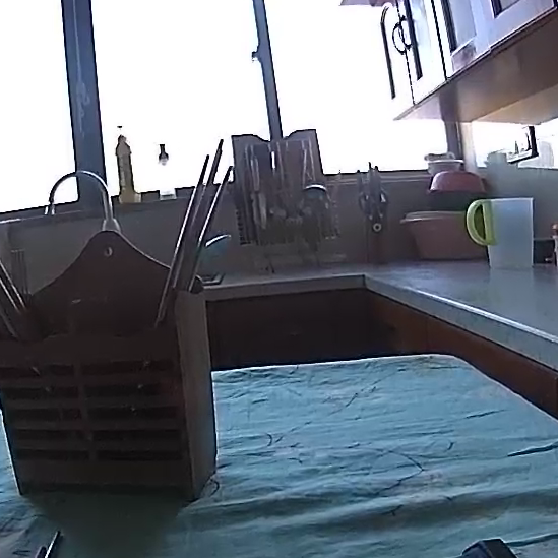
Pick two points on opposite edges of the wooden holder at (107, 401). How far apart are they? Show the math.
Physical size ≈ 18.8 cm
Opposite edges: (89, 240), (110, 489)
Apparent size = √((110 − 89)² + (489 − 240)²) = 250 px
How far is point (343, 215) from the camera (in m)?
1.775
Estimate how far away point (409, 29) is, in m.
1.539
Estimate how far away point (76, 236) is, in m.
1.982
